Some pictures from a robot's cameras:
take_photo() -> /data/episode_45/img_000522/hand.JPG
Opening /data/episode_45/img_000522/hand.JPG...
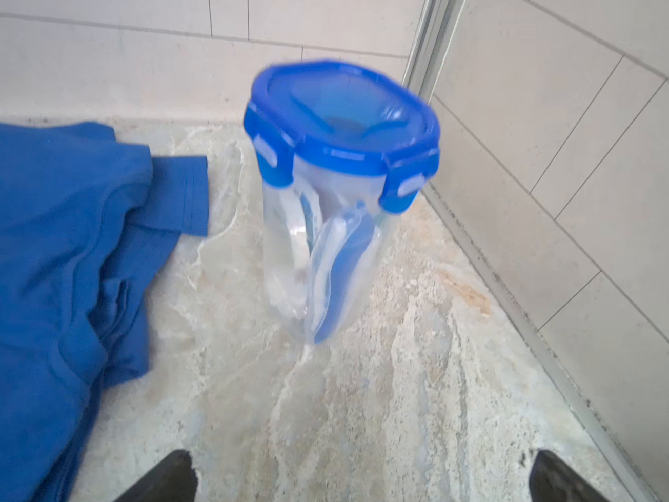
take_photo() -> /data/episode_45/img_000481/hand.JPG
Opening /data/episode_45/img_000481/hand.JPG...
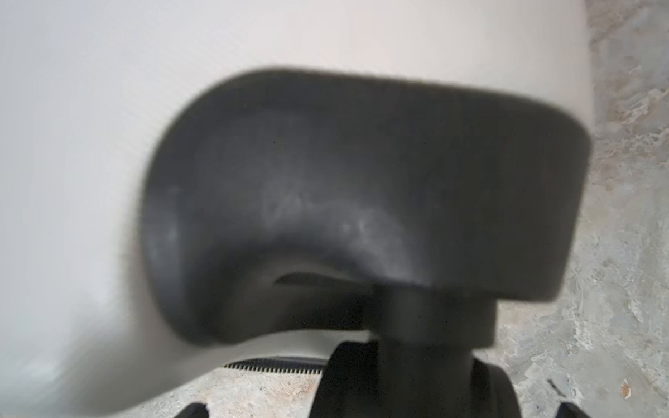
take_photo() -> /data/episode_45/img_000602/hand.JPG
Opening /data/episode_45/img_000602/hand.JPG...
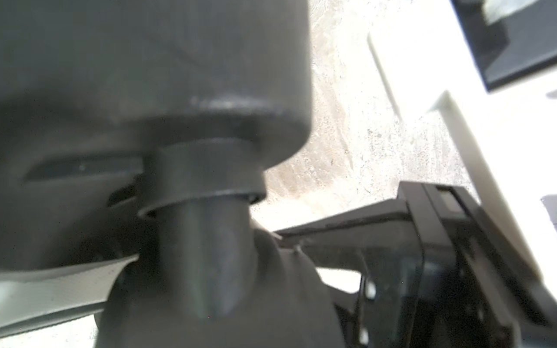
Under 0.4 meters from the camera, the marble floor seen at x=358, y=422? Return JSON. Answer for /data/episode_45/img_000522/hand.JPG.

{"estimate": true}

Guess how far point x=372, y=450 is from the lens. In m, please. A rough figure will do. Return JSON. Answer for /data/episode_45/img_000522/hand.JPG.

{"estimate_m": 0.20}

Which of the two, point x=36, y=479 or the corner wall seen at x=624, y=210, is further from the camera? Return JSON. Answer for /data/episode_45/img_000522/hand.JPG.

{"estimate": "corner wall seen at x=624, y=210"}

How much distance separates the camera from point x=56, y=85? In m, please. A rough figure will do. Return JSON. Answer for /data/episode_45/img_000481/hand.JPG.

{"estimate_m": 0.07}

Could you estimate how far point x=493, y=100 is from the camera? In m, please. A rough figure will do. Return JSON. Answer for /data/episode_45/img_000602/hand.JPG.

{"estimate_m": 0.09}

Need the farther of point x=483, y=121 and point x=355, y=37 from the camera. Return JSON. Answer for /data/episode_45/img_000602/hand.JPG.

{"estimate": "point x=355, y=37"}

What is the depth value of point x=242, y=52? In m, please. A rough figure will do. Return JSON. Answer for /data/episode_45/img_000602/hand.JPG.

{"estimate_m": 0.05}

